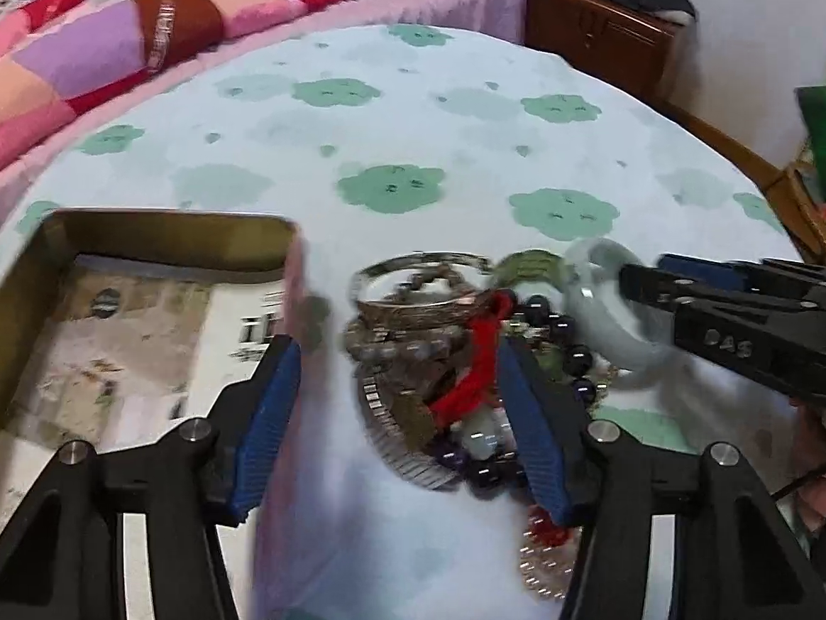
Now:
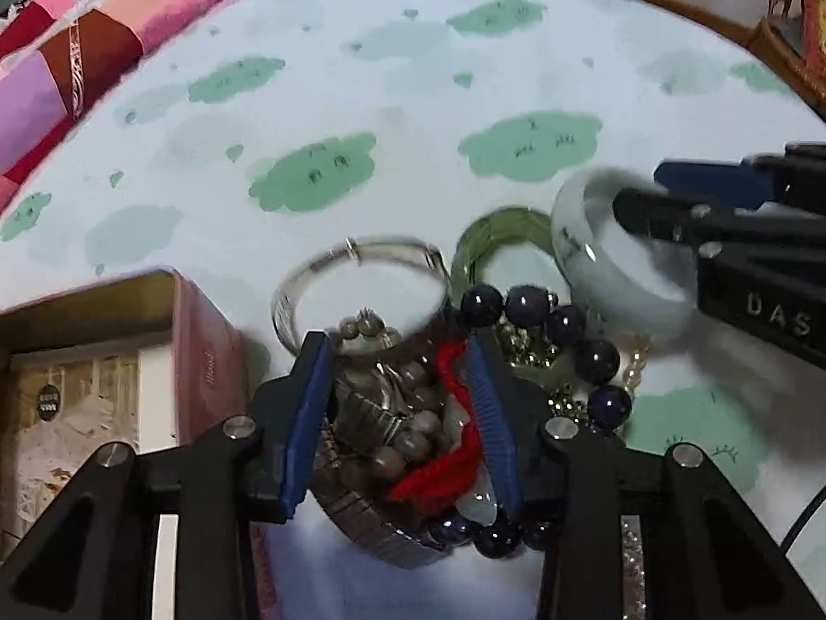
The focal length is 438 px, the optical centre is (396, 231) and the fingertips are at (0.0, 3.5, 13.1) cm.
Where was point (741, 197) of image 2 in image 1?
[720, 284]
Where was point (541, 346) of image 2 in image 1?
[542, 344]
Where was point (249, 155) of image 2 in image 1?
[340, 156]
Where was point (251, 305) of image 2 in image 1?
[325, 270]
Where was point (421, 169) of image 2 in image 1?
[477, 207]
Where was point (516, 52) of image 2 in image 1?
[567, 140]
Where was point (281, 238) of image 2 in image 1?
[357, 227]
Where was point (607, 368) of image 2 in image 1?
[584, 364]
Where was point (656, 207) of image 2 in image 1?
[651, 277]
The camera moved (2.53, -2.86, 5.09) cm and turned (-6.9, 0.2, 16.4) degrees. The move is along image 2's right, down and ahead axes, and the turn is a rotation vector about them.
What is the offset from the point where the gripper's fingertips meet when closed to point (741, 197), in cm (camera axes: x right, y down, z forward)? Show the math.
Same point in image 1: (720, 284)
Lens distortion: significant, but it mostly cancels in the depth
Without the rotation = (720, 284) rotated by (6.9, -0.2, -16.4) degrees = (714, 138)
Shift in y = 138 − 197 = -59 px
Pixels from centre = 138 − 231 = -93 px
Depth = (focal length × move down − pixels from centre × move ahead) / shift = (438 × (-2.86) − (-93) × 5.09) / (-59) = (-1252.68 − (-473.37)) / (-59) = -779.31 / (-59) = 13.2 cm
Right of the camera ≈ 13.6 cm
Down from the camera ≈ -1.3 cm
From the fingertips = (right, down, depth) − fingertips = (13.6, -1.3, 13.2) − (0.0, 3.5, 13.1) = (13.6, -4.8, 0.1) cm
Would closing now pinch that exact spot? no
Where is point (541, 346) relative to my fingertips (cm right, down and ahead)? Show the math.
Same point in image 1: (542, 344)
Lens distortion: small
Without the rotation = (542, 344) rotated by (6.9, -0.2, -16.4) degrees = (556, 245)
Shift in y = 245 − 346 = -101 px
Pixels from centre = 245 − 231 = 14 px
Depth = (focal length × move down − pixels from centre × move ahead) / shift = (438 × (-2.86) − 14 × 5.09) / (-101) = (-1252.68 − 71.26) / (-101) = -1323.94 / (-101) = 13.1 cm
Right of the camera ≈ 4.6 cm
Down from the camera ≈ 3.7 cm
From the fingertips = (right, down, depth) − fingertips = (4.6, 3.7, 13.1) − (0.0, 3.5, 13.1) = (4.6, 0.2, 0.0) cm
Would closing now pinch that exact spot? maybe
